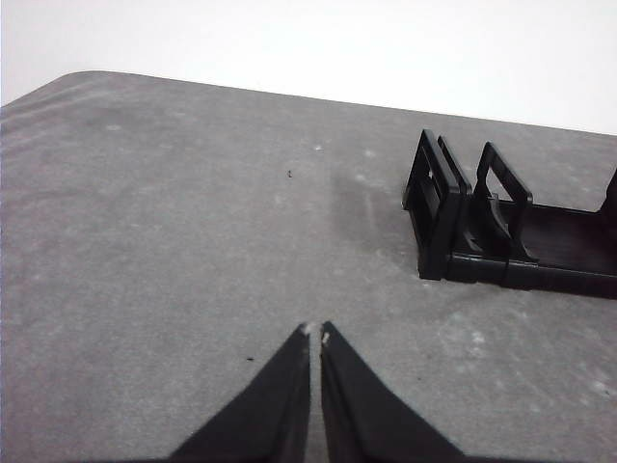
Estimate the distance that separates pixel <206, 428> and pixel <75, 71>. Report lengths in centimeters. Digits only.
77.8
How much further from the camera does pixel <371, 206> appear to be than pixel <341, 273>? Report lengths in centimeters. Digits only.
9.3
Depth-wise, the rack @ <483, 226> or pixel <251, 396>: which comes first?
pixel <251, 396>
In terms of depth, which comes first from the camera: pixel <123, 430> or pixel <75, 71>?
pixel <123, 430>
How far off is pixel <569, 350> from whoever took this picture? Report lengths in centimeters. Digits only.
29.4
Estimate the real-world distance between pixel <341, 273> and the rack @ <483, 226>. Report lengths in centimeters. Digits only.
14.7
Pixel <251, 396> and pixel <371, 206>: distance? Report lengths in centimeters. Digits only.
35.4
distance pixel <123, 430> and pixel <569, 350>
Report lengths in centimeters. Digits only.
27.5
